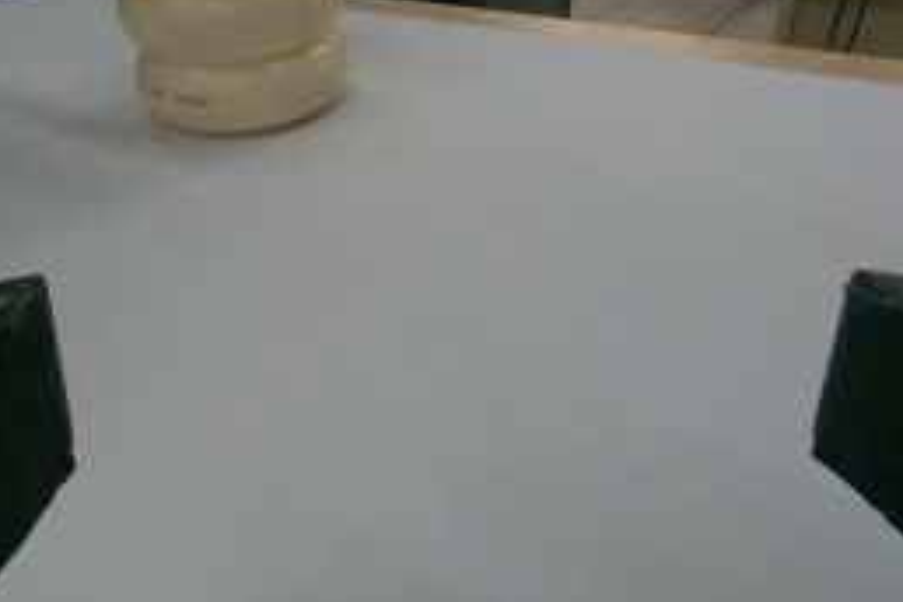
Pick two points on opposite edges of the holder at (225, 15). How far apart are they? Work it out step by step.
True span: about 9.4 cm
Opposite edges: (120, 14), (337, 14)
Apparent span = 337 - 120 = 217 px
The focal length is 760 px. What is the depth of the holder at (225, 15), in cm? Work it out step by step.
Distance = focal length * true span / apparent span = 760 * 9.4 / 217 = 32.9 cm
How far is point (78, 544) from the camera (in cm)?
17.3
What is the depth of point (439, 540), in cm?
16.7
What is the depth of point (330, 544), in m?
0.168
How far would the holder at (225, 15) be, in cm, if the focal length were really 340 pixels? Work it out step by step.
Distance = focal length * true span / apparent span = 340 * 9.4 / 217 = 14.7 cm
